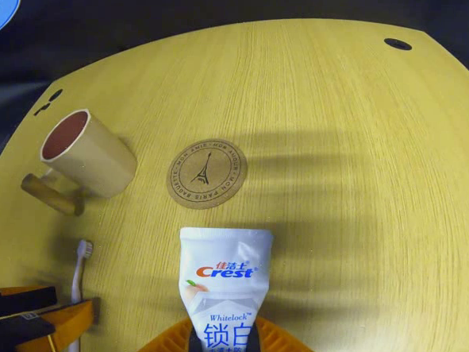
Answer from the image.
Exceeds 4 centimetres in width: the round cork coaster?
1: No 2: Yes
2: Yes
What is the distance between the camera and the round cork coaster?
1: 27.6 centimetres 2: 12.9 centimetres
1: 27.6 centimetres
Can you tell me whether the white toothbrush or the beige cup is closer to the camera?
1: the white toothbrush 2: the beige cup
2: the beige cup
